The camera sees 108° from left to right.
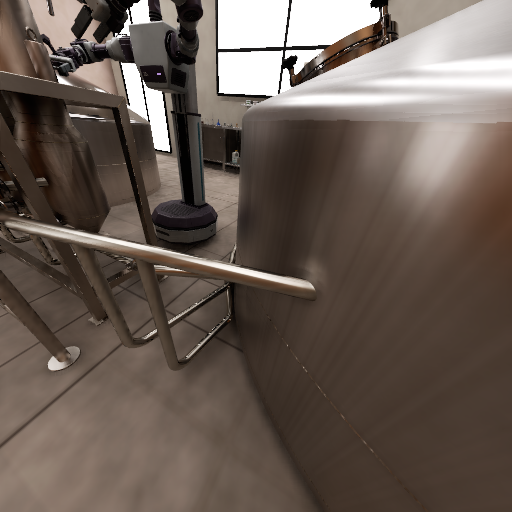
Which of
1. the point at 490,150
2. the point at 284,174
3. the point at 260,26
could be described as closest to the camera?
the point at 490,150

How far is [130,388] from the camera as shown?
0.705m

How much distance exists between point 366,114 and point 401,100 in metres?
0.033

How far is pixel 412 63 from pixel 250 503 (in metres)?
0.964

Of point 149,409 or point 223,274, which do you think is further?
point 149,409

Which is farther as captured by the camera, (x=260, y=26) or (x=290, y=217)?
(x=260, y=26)

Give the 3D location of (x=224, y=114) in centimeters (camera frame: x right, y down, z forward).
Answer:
(-75.7, -340.2, 448.5)

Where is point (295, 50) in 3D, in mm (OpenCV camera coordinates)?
(727, -3780, 3432)

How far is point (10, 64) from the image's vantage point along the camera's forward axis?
576mm

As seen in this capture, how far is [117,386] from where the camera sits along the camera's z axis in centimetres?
70.6

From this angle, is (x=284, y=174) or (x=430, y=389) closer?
(x=430, y=389)

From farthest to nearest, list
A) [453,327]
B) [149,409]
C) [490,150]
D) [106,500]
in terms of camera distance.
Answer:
[149,409] → [106,500] → [453,327] → [490,150]

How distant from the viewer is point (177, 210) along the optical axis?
154.3 centimetres

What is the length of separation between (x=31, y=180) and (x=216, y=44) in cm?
531.4

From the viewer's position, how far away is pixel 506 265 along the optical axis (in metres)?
0.151

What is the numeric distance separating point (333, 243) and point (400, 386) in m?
0.208

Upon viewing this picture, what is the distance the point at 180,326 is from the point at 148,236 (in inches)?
20.24

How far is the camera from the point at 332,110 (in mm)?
242

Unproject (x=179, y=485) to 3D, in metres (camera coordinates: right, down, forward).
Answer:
(-0.216, 0.649, 0.527)

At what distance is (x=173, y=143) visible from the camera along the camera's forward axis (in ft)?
17.904

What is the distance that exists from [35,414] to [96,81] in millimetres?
7611

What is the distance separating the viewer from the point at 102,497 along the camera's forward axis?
49.8 centimetres

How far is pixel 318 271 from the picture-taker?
0.320 meters
